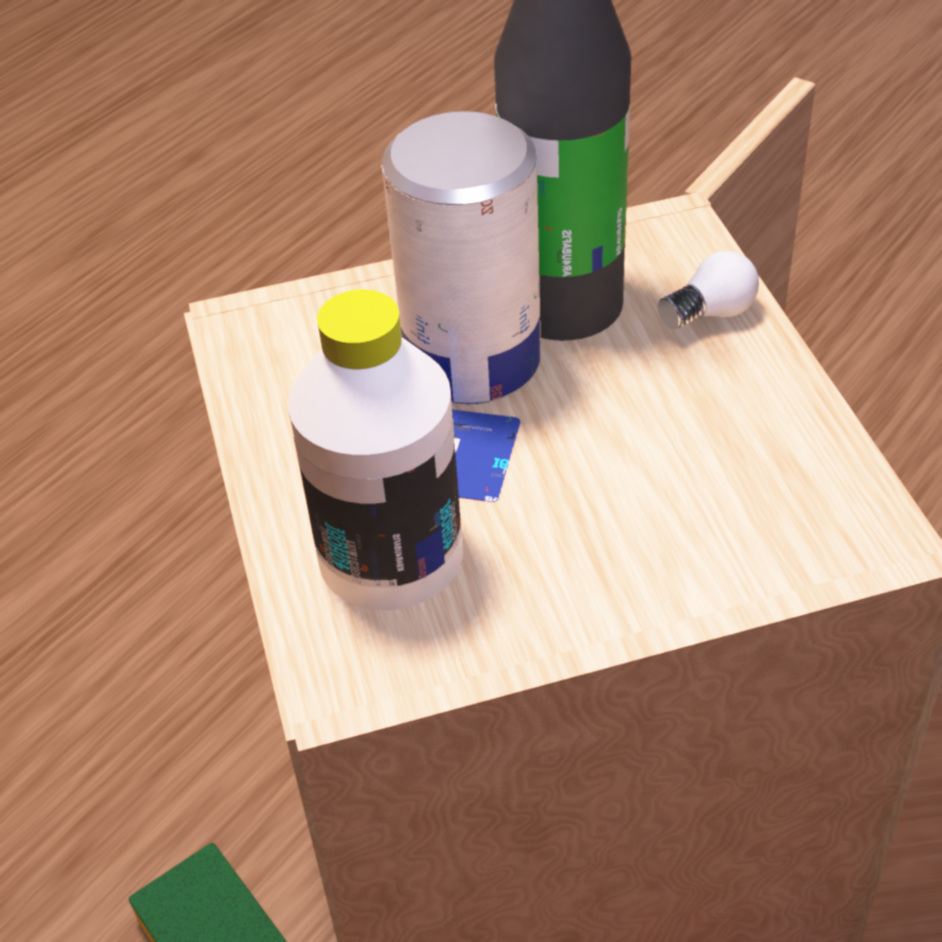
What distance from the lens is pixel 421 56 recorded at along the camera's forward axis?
1.870 meters

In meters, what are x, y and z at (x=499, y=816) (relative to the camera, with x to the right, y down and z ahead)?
(0.013, 0.150, 0.637)

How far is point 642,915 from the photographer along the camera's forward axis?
74.5cm

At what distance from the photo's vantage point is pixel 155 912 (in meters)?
1.028

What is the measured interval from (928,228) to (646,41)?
0.489 m

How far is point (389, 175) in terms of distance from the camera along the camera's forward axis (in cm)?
61.7

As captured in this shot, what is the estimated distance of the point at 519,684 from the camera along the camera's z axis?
0.578 meters

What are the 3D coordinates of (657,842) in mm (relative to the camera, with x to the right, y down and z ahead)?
(89, 176, 695)

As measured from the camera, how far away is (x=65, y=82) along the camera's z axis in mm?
1868

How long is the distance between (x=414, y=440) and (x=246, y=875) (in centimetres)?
63.9

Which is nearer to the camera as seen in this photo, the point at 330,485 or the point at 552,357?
the point at 330,485

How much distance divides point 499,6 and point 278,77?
0.321 metres

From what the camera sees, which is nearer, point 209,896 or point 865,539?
point 865,539

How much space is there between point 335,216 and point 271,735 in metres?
0.687

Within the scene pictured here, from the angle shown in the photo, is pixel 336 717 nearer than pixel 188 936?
Yes

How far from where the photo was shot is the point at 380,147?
173.2 cm

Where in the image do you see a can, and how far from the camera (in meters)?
[467,250], 0.620 meters

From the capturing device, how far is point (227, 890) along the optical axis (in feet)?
3.402

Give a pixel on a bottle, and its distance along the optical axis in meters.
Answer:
(377, 458), 0.543 meters
